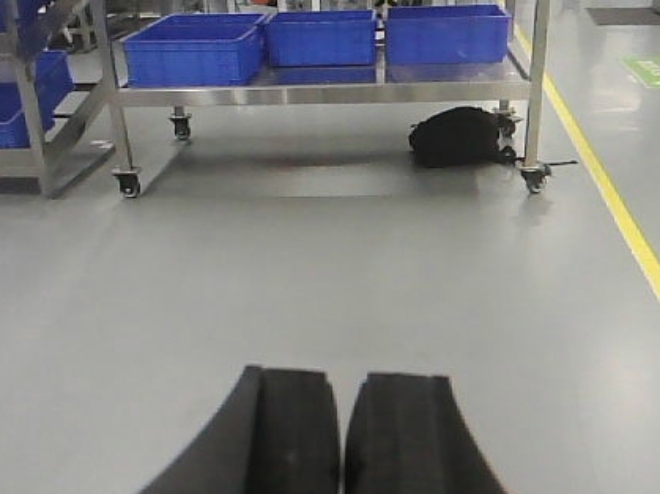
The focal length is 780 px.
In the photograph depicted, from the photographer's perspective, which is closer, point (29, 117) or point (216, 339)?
point (216, 339)

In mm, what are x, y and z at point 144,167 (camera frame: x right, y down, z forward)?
(-703, -300, 2950)

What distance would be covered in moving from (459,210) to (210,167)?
3.251 feet

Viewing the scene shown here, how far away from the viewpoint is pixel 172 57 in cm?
261.9

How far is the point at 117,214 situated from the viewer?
2548 mm

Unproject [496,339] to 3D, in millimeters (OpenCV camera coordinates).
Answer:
(393, 218, 1844)

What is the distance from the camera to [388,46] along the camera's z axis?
2.728 m

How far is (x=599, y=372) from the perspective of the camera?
5.584 ft

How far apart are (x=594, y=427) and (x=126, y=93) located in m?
1.857

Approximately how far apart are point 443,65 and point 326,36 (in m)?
0.418

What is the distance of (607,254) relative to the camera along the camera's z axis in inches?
87.46

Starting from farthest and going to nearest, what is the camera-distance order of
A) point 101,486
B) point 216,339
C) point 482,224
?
point 482,224 > point 216,339 > point 101,486

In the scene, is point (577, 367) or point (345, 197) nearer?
point (577, 367)

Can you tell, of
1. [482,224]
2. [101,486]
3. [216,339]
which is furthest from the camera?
[482,224]

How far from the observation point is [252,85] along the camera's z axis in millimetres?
2616

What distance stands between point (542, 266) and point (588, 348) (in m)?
0.403

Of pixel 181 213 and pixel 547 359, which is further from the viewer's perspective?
pixel 181 213

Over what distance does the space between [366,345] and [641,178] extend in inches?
59.83

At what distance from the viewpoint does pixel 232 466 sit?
0.287 ft

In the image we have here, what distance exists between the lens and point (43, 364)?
185.1 centimetres

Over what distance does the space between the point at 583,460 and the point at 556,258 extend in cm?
82.3

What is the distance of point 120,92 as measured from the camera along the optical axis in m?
2.661

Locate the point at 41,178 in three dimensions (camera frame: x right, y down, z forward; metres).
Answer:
(-0.989, -0.235, 2.683)
